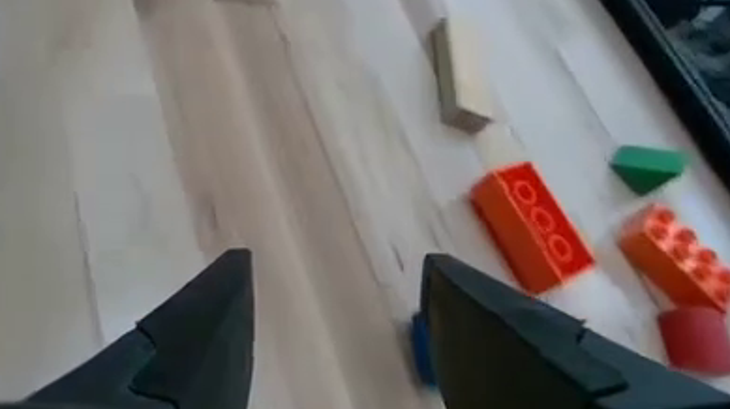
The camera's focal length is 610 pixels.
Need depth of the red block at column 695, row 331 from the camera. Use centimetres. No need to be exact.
The red block at column 695, row 331 sits about 32 centimetres away.
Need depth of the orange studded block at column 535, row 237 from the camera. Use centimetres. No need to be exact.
The orange studded block at column 535, row 237 sits about 30 centimetres away.
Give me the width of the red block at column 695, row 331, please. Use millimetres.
32 millimetres
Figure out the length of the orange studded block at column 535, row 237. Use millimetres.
It's about 62 millimetres long.
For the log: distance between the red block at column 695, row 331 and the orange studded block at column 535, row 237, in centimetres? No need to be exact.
Looks like 11 centimetres.
